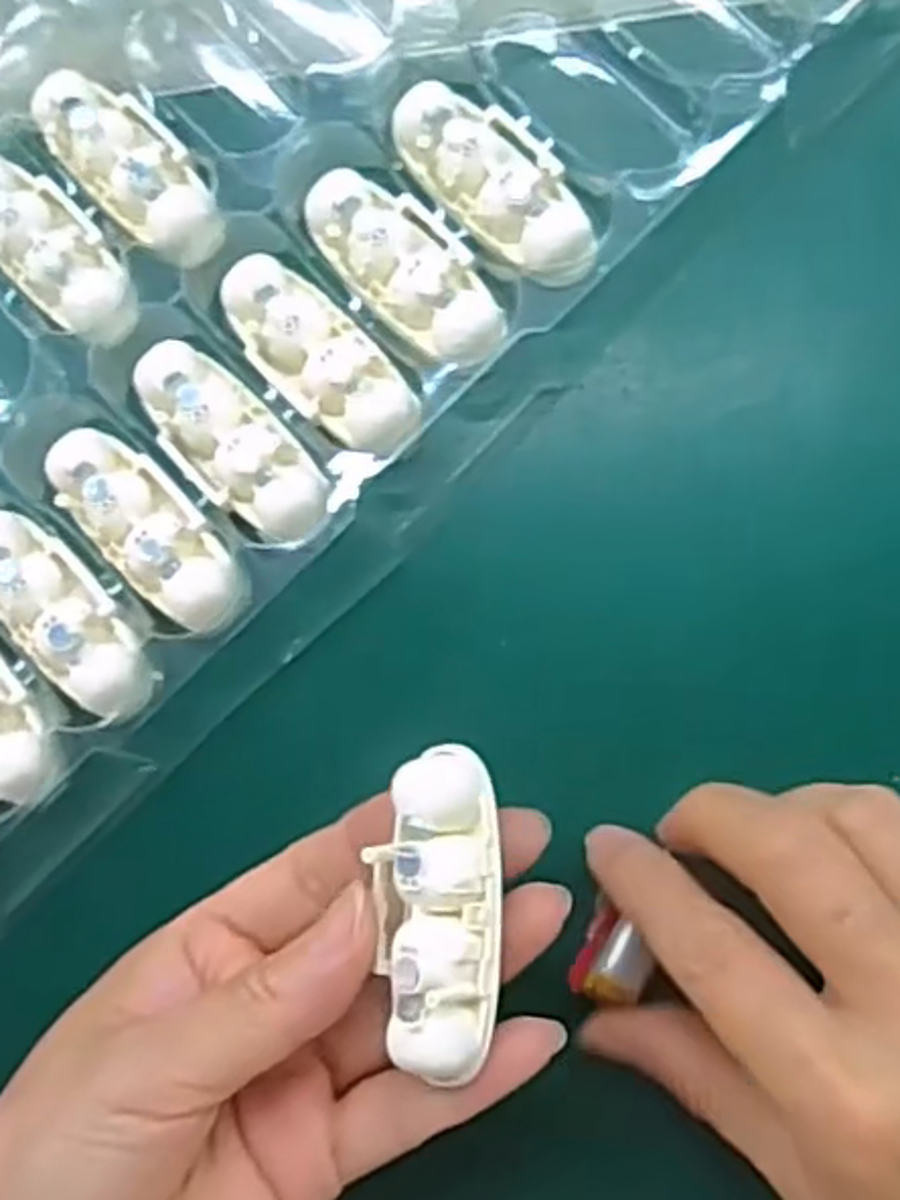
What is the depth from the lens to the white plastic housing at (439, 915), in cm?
23.0
